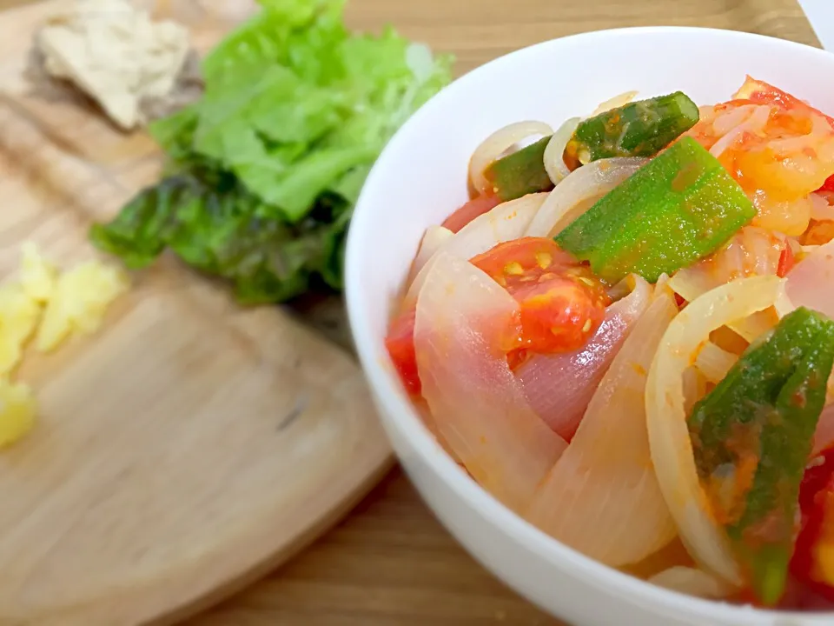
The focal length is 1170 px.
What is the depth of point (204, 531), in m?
0.280
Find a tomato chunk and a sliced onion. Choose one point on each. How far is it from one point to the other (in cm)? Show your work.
Tomato chunk: at (538, 298), depth ~ 20.6 cm
Sliced onion: at (674, 415), depth ~ 19.1 cm
Offset in the image plane ~ 2.8 cm
Depth offset = 20.6 - 19.1 = 1.5 cm
Straight-line distance = sqrt(offset in the image plane**2 + depth offset**2) = sqrt(2.8**2 + 1.5**2) = 3.2 cm
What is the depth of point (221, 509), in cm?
28.6
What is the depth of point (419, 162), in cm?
23.7
